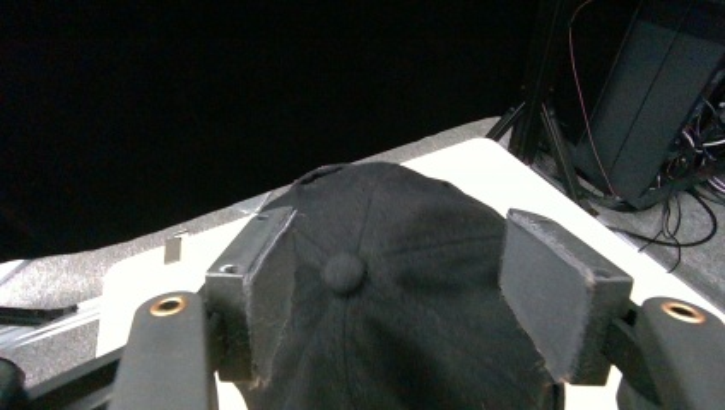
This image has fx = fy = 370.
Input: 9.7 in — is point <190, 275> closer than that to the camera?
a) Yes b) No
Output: b
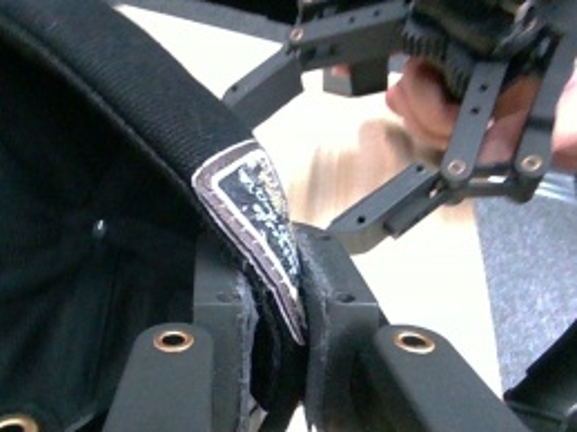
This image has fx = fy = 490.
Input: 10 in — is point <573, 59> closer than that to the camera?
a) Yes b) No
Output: a
